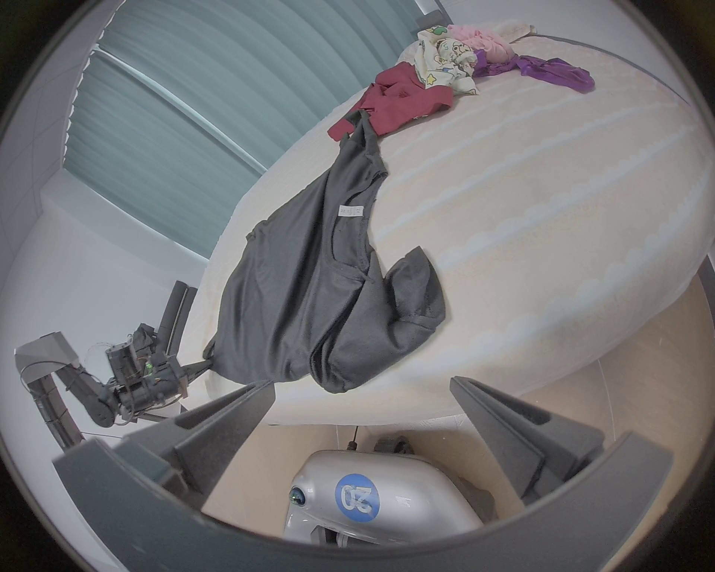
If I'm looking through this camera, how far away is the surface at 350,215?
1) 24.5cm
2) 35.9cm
1

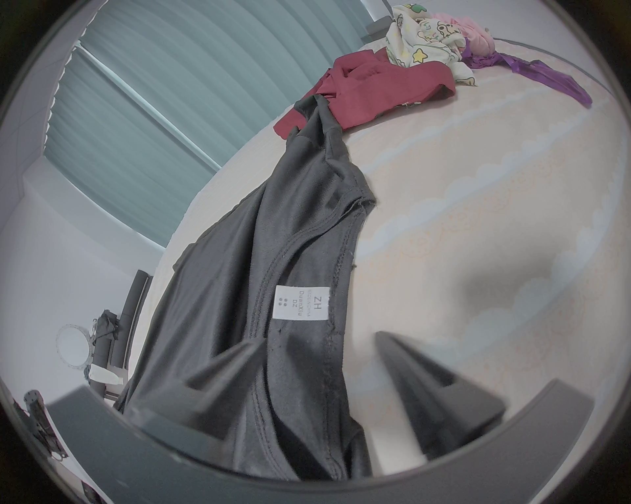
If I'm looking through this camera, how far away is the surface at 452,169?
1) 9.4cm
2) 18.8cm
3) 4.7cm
1

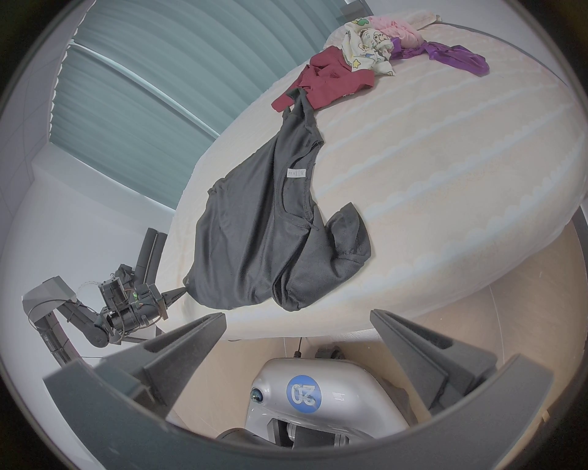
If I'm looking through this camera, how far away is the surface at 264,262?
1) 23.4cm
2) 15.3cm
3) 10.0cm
1

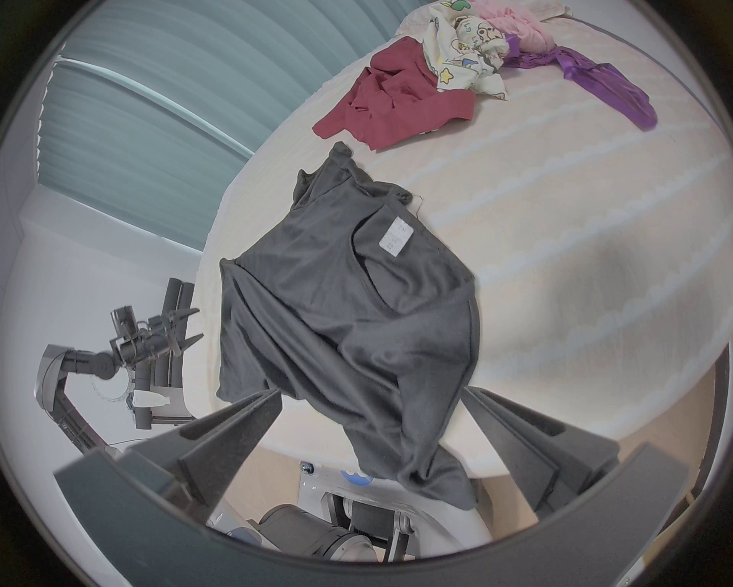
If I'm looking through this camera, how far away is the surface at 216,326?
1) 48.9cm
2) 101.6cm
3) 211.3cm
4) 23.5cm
1

